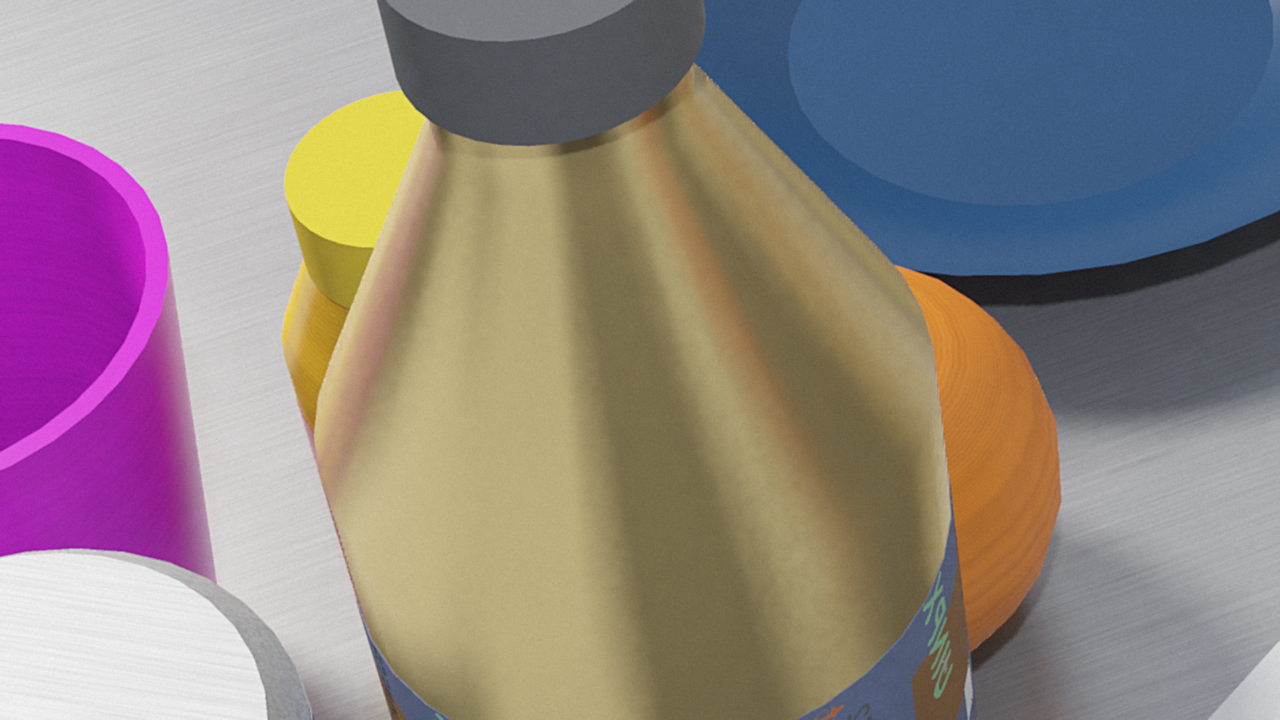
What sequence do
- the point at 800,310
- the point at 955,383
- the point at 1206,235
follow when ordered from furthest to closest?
1. the point at 1206,235
2. the point at 955,383
3. the point at 800,310

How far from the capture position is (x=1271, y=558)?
0.548 m

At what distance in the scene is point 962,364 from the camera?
512 mm

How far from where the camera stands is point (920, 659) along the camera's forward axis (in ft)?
1.298

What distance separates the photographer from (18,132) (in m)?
0.519

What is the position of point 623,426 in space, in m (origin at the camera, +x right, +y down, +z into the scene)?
(-0.002, 0.006, 0.360)

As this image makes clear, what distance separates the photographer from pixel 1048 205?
23.55 inches

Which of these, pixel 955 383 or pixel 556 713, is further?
pixel 955 383

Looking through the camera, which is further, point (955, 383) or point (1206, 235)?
point (1206, 235)

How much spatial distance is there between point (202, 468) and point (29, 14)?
0.122 m

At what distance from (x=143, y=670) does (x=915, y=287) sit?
0.157 m

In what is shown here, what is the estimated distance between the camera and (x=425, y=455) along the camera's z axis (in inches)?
14.52

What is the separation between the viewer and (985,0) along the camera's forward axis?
63.5 centimetres

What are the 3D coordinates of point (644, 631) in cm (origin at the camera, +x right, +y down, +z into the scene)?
(0.0, 2.7, 36.7)

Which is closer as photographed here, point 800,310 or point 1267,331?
point 800,310

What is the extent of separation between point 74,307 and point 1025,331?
150mm

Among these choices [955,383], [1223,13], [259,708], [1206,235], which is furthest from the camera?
[1223,13]

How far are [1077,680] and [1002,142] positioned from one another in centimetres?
10.9

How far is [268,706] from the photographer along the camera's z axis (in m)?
0.397

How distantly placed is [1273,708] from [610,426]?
192 mm

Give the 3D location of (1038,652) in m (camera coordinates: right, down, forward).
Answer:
(0.058, 0.042, 0.542)

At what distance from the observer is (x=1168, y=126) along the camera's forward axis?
608 millimetres

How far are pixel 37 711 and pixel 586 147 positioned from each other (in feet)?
0.322
